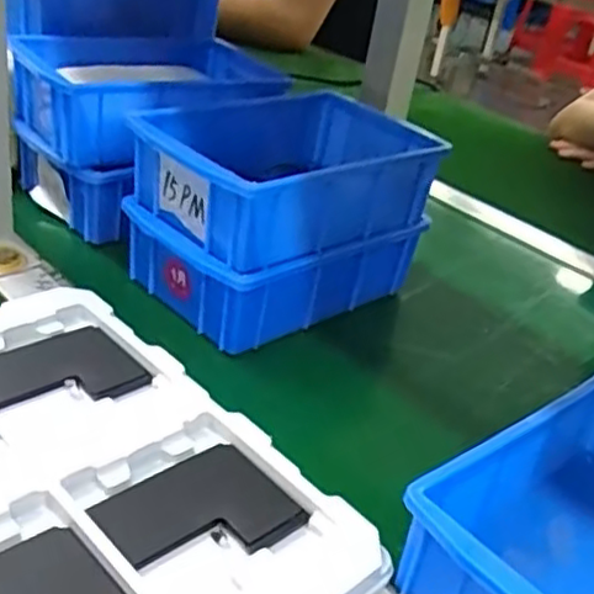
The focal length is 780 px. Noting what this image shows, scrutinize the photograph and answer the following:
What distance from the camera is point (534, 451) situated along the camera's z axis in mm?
420

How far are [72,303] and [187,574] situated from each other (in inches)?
8.62

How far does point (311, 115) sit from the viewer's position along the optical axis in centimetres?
63.8

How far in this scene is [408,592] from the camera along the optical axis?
0.367 metres

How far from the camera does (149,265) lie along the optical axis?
551 mm

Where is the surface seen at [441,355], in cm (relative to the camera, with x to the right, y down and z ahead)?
(10.4, 4.2, 56.5)

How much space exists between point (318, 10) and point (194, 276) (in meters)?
0.790

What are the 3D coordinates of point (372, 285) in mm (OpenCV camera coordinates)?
(57, -9, 595)

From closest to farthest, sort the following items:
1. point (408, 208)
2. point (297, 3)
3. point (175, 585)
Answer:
point (175, 585)
point (408, 208)
point (297, 3)

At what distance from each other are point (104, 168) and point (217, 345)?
0.166 m

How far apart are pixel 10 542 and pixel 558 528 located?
278 millimetres

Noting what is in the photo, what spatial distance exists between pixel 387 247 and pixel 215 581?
0.989ft

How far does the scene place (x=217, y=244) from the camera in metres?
0.497

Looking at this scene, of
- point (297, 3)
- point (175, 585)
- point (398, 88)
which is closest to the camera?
point (175, 585)

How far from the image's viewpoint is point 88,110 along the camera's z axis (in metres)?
0.550

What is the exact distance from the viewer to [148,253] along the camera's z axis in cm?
54.8

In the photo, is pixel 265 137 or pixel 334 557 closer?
pixel 334 557

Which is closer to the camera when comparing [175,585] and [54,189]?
[175,585]

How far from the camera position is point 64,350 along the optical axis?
47.3 cm

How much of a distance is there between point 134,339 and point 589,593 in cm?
29.1

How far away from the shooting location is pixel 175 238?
51.8 cm

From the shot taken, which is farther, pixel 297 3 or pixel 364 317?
pixel 297 3

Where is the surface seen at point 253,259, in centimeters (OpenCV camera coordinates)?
(-2.7, -2.4, 48.6)
